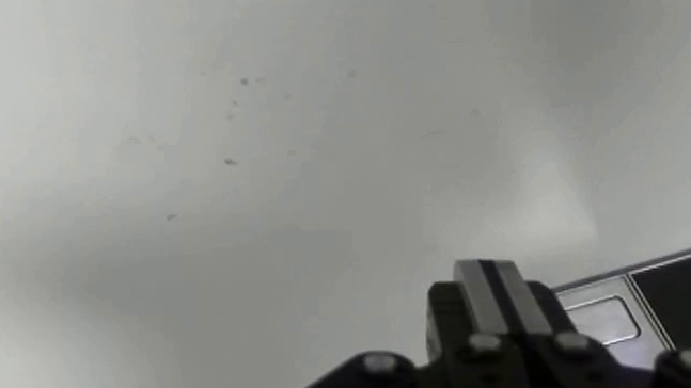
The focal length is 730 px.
Between the spot at pixel (375, 93) and the spot at pixel (119, 289), the one closer to the camera is the spot at pixel (375, 93).
The segment joining the spot at pixel (375, 93) and the spot at pixel (495, 86) has a length of 5.2 centimetres.
The depth of the spot at pixel (495, 86) is 31.1 centimetres.
From the viewpoint of this photo, the spot at pixel (558, 9) is 29.0 centimetres away.
Between the spot at pixel (558, 9) and the spot at pixel (119, 289), the distance is 23.4 centimetres.
Of the spot at pixel (132, 330) and the spot at pixel (254, 145), the camera is closer to the spot at pixel (254, 145).
From the spot at pixel (132, 330) to the spot at pixel (18, 215) it is 9.5 centimetres.
